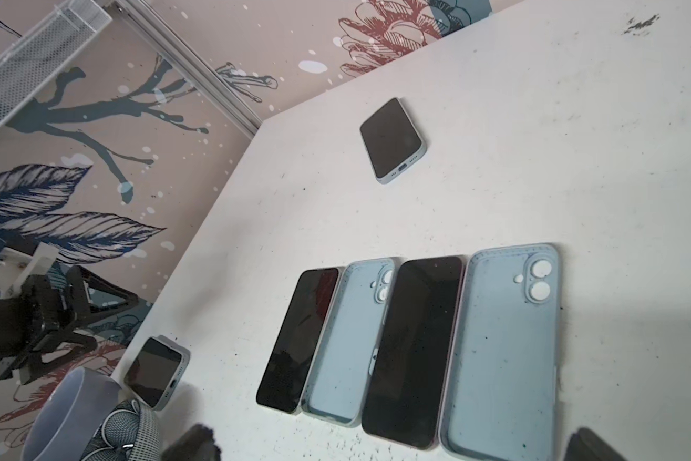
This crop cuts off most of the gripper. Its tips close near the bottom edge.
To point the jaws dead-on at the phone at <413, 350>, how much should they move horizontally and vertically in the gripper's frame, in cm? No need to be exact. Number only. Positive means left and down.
(-2, 12)
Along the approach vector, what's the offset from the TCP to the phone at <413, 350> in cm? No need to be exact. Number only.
17
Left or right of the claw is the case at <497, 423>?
right
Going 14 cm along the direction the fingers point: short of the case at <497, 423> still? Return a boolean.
false
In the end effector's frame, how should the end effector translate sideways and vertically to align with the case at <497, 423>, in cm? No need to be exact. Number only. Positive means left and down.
(-7, 12)
